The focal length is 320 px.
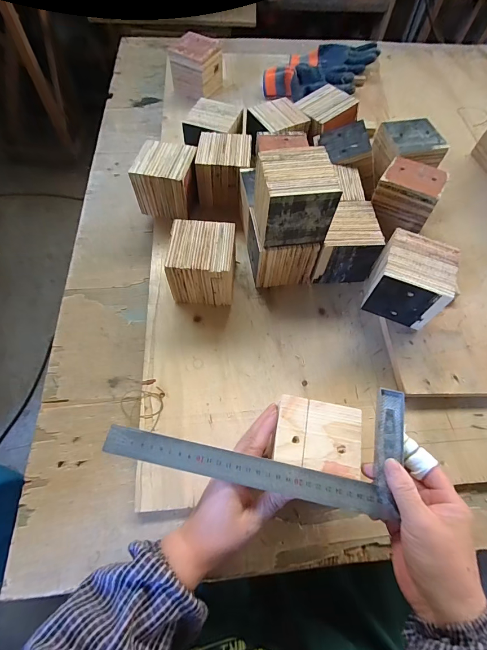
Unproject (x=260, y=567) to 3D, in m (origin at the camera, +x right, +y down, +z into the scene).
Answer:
(0.020, 0.278, 0.369)

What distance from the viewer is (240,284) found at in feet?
1.762

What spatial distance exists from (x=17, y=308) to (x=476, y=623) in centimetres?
145.5

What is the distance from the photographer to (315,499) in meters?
0.311

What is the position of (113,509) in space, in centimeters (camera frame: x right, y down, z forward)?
(-15.9, 22.6, 39.4)

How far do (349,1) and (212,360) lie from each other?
250.5 cm

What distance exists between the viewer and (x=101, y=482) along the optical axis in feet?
1.335

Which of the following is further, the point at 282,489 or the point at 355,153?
the point at 355,153

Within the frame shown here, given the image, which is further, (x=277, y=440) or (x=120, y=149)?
(x=120, y=149)

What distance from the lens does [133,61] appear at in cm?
90.6

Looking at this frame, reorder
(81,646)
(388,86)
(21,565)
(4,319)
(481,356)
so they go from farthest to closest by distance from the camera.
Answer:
(4,319) → (388,86) → (481,356) → (21,565) → (81,646)

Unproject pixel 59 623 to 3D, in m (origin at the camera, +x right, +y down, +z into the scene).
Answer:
(-0.156, 0.253, 0.273)

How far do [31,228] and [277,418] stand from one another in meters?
1.469

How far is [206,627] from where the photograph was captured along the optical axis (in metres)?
0.388

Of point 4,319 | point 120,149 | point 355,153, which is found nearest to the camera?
point 355,153

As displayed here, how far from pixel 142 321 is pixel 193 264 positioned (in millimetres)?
144

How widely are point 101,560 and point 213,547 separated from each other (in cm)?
16.6

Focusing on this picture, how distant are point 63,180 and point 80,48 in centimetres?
66.0

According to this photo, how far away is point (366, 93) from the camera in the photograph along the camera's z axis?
0.833 m

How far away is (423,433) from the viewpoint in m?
0.429

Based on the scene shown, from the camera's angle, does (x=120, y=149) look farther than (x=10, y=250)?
No

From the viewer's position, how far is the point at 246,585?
43.9 cm

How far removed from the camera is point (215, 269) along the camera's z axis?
0.439 metres
